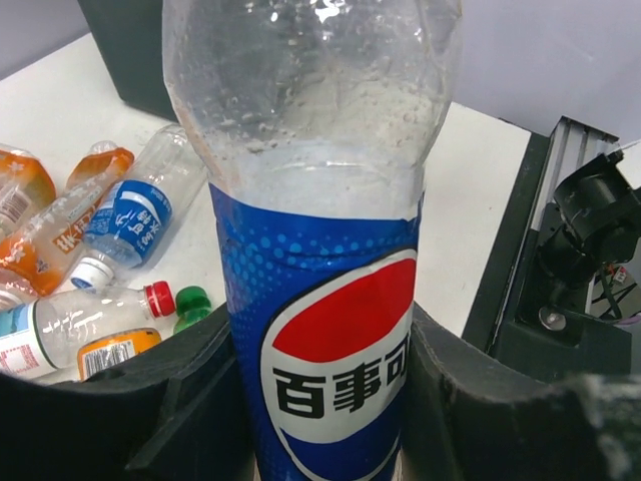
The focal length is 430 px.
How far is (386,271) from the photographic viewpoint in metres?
0.08

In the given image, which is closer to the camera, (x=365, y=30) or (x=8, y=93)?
(x=365, y=30)

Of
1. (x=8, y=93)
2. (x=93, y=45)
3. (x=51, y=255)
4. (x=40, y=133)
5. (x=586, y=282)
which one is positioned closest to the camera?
(x=51, y=255)

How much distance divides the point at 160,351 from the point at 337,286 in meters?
0.04

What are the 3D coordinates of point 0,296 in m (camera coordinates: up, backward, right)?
(-0.049, -0.389, -0.279)

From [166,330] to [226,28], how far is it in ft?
1.21

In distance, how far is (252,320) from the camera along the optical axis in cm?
8.3

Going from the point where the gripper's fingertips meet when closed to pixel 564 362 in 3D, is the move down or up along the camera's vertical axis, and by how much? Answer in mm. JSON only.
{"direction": "down", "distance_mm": 107}

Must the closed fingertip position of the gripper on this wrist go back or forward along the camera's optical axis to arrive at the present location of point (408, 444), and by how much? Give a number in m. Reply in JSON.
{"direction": "back", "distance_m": 0.050}

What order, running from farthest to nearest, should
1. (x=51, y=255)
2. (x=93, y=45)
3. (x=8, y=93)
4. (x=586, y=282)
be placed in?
1. (x=93, y=45)
2. (x=8, y=93)
3. (x=586, y=282)
4. (x=51, y=255)

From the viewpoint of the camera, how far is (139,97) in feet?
1.92

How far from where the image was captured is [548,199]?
569 mm

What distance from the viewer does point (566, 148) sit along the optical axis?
63.8 centimetres

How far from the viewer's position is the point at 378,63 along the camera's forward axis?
7.5 centimetres

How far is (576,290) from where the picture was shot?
47.7 cm

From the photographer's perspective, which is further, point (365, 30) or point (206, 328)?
point (206, 328)

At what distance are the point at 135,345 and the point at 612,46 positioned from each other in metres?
0.69

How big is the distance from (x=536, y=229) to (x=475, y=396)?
54.3 cm

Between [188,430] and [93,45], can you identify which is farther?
[93,45]

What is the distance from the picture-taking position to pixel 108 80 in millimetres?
642

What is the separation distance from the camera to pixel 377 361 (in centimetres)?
8.5

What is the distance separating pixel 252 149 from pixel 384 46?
29 mm

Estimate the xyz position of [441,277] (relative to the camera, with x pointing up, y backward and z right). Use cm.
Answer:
(-4.2, -48.5, 13.7)

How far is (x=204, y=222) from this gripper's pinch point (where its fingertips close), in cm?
38.1

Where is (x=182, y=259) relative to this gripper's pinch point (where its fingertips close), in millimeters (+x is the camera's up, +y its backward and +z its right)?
(-1, -324, -150)

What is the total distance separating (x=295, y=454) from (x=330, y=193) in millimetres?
58

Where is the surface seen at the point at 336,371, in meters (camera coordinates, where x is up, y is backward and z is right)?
(-0.025, -0.082, 0.003)
